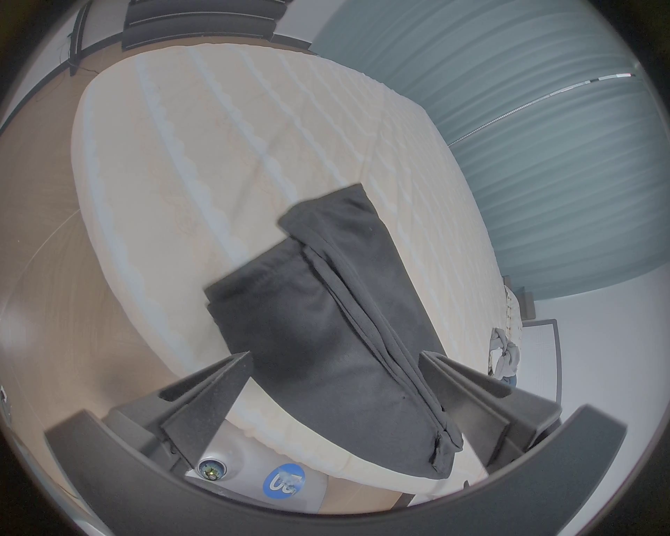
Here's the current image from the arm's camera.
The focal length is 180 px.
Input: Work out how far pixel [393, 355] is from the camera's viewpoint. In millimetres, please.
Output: 196 mm.
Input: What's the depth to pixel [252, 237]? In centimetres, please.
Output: 14.1 cm.
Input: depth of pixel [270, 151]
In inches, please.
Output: 6.6 in.
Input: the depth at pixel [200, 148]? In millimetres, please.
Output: 123 mm.
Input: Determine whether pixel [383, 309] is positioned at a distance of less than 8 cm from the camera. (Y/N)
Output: N.
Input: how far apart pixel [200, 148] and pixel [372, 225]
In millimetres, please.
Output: 203 mm.
